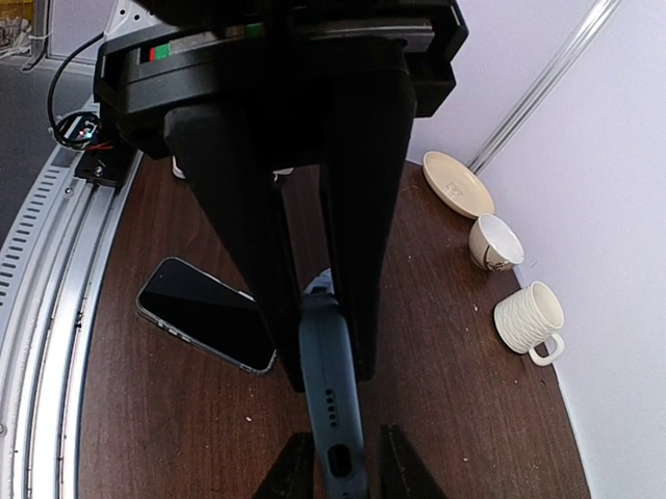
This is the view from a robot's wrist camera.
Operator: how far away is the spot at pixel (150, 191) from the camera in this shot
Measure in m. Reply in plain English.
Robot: About 0.396 metres from the camera.
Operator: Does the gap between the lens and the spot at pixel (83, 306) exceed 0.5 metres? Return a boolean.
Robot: False
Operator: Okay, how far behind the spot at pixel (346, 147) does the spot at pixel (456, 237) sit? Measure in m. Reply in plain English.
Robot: Looks like 0.568 metres.
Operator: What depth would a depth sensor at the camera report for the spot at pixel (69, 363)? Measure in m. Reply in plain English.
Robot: About 0.241 metres from the camera.
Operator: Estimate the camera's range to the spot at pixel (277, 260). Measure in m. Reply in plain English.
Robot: About 0.079 metres.
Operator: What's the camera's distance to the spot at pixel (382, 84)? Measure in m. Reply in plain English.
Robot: 0.071 metres from the camera.
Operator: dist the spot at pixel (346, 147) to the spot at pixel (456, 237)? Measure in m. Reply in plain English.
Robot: 0.609 metres
